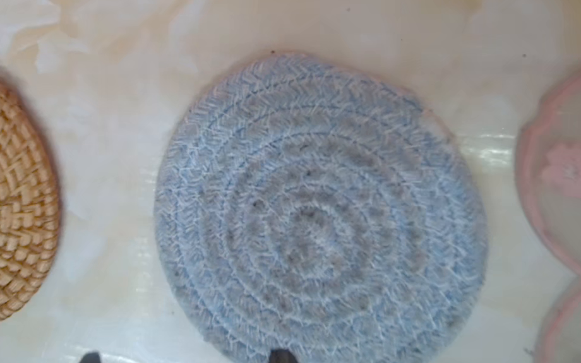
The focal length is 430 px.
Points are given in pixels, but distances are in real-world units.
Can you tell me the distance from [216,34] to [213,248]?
0.233ft

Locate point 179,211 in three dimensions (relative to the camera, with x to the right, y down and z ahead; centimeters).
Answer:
(-4.1, 1.0, 15.1)

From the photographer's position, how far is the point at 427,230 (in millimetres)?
152

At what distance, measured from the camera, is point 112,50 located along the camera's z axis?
13.9cm

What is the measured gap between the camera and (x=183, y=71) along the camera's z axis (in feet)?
0.46

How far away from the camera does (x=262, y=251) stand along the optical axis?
15.5 centimetres

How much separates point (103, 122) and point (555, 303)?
156 mm

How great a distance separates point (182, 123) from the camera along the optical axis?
0.14 meters

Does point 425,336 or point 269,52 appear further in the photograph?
point 425,336

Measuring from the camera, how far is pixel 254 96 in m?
0.14

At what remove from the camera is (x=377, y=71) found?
5.60 inches

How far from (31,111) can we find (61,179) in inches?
1.09

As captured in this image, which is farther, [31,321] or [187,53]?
[31,321]

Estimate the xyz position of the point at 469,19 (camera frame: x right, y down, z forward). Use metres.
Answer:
(0.051, -0.046, 0.139)

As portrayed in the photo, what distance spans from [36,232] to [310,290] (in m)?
0.10

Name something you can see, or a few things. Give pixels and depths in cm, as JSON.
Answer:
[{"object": "grey-blue coaster", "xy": [319, 223], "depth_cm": 15.2}]

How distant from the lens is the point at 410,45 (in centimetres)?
14.1

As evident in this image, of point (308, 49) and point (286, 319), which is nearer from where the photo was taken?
point (308, 49)
